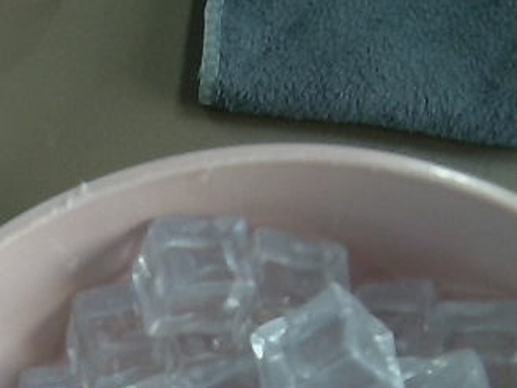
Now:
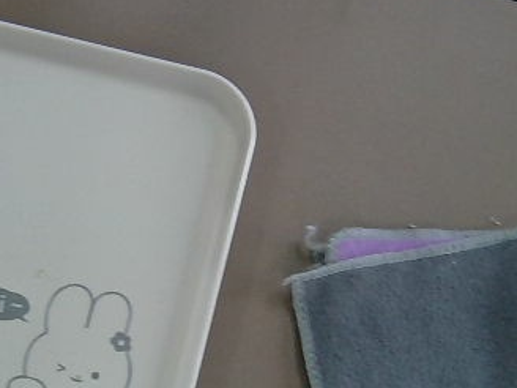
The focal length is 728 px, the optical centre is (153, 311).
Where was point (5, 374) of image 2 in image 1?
out of view
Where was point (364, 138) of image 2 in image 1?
out of view
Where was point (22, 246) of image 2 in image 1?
out of view
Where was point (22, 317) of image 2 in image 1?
out of view
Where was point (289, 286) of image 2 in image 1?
out of view
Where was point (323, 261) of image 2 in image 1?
out of view
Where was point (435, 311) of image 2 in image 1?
out of view
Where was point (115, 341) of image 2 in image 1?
out of view
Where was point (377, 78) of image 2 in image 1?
out of view
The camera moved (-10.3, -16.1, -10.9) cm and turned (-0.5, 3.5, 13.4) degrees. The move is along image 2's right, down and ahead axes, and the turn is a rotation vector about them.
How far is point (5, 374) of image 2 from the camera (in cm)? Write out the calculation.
In image 1: out of view, so can't triangulate
Depth ≈ 36.1 cm
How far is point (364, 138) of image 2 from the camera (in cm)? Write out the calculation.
In image 1: out of view, so can't triangulate
Depth ≈ 38.5 cm
